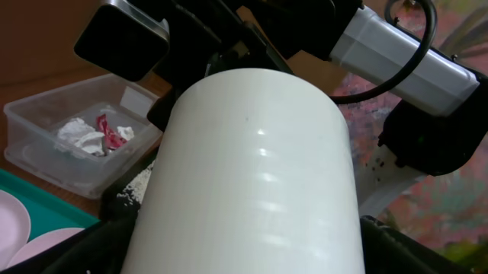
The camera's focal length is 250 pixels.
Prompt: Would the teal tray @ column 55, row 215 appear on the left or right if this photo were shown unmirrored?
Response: left

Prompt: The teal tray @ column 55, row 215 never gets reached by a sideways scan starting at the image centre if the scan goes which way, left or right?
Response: right

